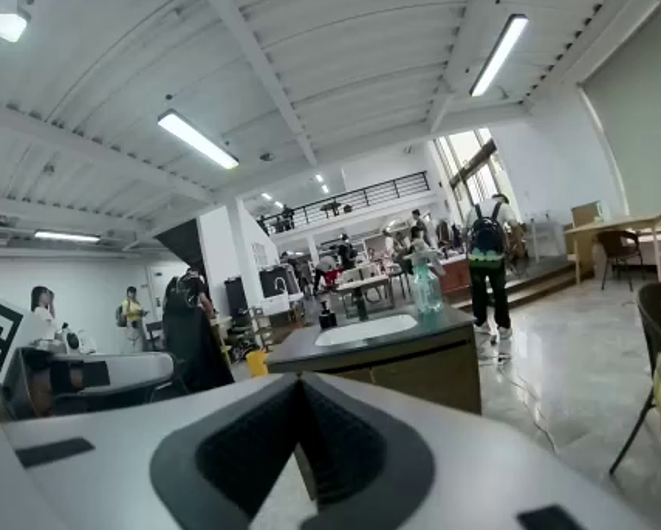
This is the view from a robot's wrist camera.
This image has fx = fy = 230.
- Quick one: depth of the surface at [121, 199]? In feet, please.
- Around 8.6 feet
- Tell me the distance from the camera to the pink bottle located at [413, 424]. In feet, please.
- I can't spot any pink bottle.
